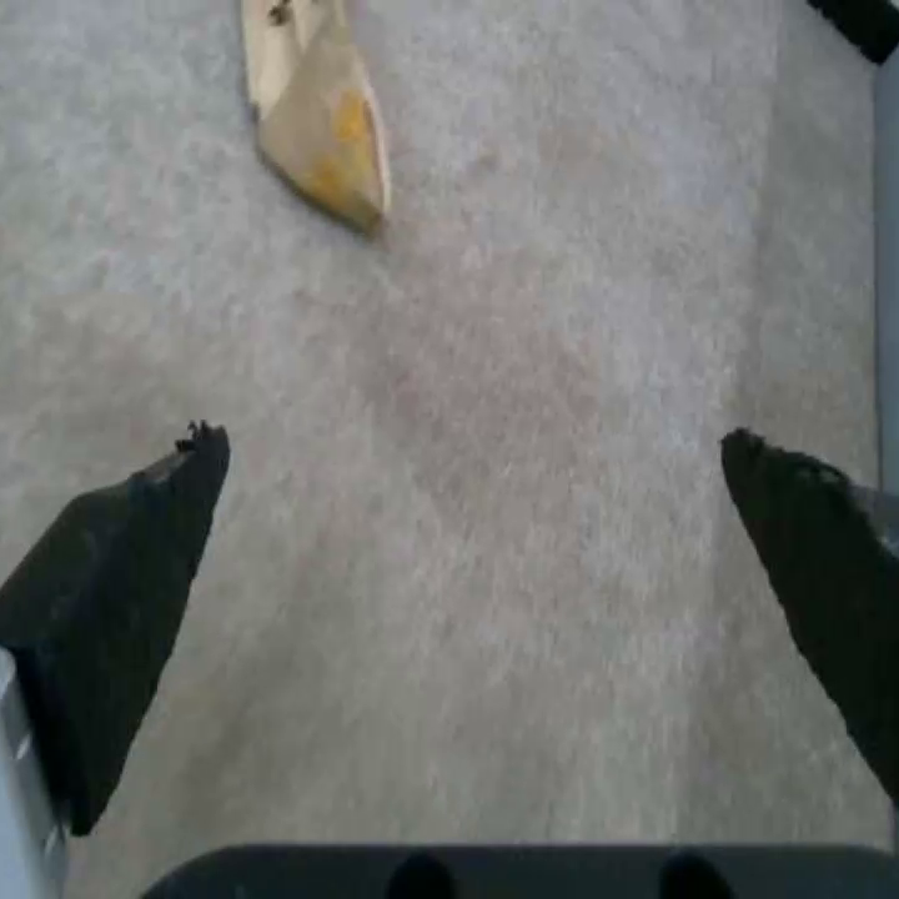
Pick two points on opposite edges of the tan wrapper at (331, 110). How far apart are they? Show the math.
Physical size ~ 6.2 cm
Edges: (255, 127), (377, 101)
Size in the image = sqrt((377 - 255)**2 + (127 - 101)**2) = 125 px
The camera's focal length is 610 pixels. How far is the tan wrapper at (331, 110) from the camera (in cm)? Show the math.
Distance = focal length * physical size / size in the image = 610 * 6.2 / 125 = 30.3 cm
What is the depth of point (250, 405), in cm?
25.3
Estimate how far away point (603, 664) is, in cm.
26.9
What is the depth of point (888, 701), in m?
0.084
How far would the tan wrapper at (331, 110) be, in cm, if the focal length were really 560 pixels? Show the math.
Distance = focal length * physical size / size in the image = 560 * 6.2 / 125 = 27.8 cm
